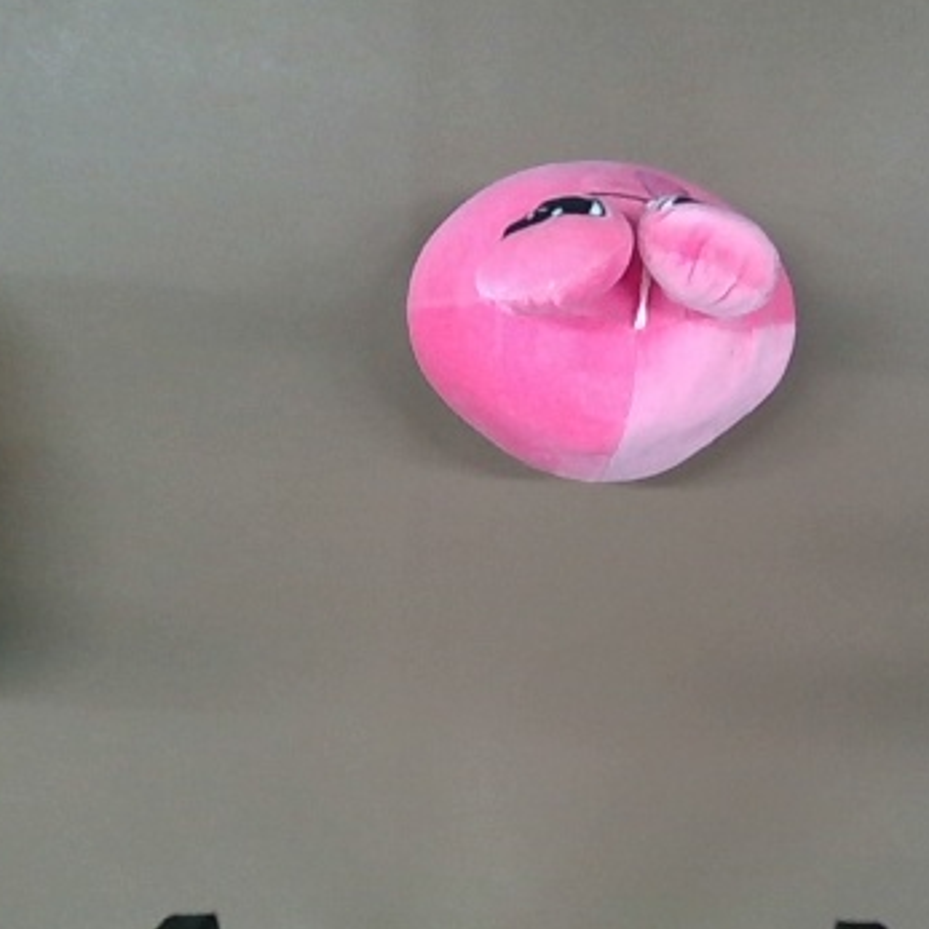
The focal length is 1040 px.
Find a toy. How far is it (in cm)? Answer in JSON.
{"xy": [603, 327], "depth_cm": 41.4}
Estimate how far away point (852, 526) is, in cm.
61.2
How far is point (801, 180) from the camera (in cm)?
55.1
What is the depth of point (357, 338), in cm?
57.7
